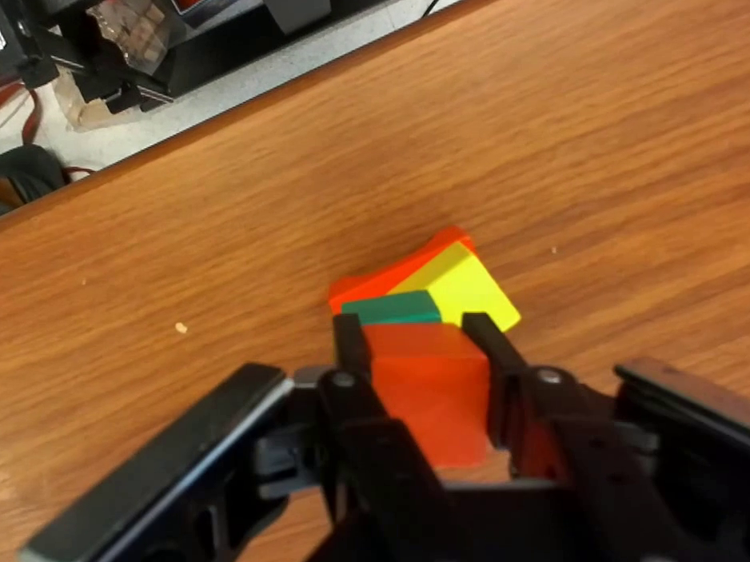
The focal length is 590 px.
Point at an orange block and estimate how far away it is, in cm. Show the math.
Position in the image: (413, 261)
Endpoints: (329, 302), (468, 236)
Apparent span = √((468 - 329)² + (302 - 236)²) = 154 px
Real span ≈ 6.2 cm
Distance from the camera = focal length · real span / apparent span = 590 · 6.2 / 154 = 23.8 cm
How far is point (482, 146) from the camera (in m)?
0.25
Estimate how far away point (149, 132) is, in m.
1.05
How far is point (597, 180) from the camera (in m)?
0.25
